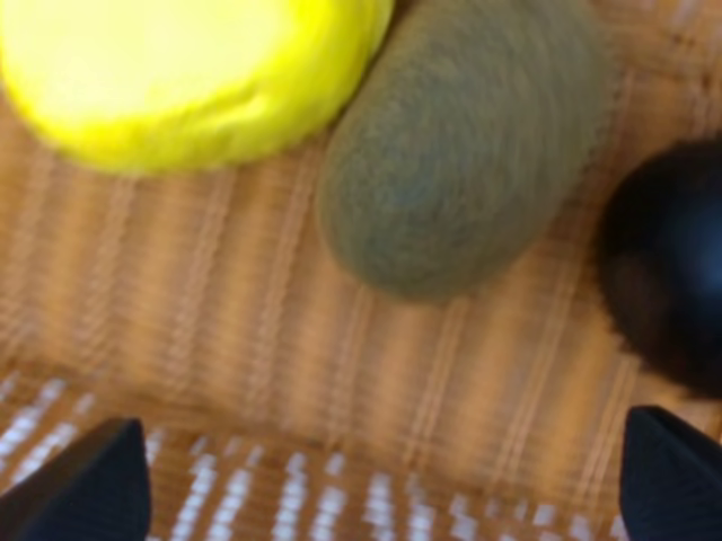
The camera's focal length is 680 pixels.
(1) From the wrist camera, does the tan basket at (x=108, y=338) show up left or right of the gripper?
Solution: left
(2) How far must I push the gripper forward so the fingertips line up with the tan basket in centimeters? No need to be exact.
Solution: 9
